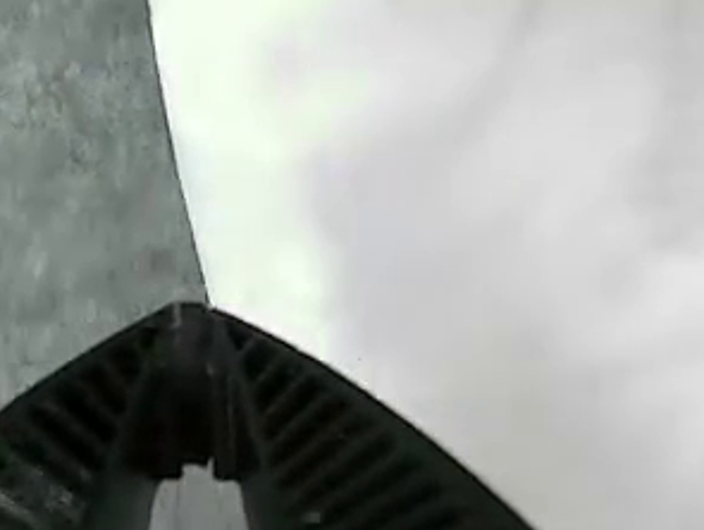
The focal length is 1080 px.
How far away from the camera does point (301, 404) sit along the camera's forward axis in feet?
0.380

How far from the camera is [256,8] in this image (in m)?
0.228

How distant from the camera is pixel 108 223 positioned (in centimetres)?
23.4

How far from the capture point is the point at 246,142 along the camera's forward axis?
0.764 ft

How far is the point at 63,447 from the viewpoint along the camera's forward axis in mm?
107

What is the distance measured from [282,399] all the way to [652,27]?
0.530 feet

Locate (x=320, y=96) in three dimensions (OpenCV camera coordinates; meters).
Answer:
(-0.007, -0.036, 0.232)

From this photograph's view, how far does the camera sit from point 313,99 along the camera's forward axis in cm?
23.2

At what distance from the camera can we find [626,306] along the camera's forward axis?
252 millimetres

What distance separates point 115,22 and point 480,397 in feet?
0.384

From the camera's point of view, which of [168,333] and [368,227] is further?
[368,227]

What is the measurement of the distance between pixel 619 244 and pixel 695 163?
25 mm

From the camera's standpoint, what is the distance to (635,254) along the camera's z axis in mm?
250

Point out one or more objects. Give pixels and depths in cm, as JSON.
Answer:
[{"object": "white shirt", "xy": [616, 216], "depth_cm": 24.8}]

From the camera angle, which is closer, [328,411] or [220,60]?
[328,411]

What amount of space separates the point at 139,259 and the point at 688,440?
0.433ft

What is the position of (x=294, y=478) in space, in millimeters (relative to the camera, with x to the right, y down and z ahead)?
(-5, 20, 104)
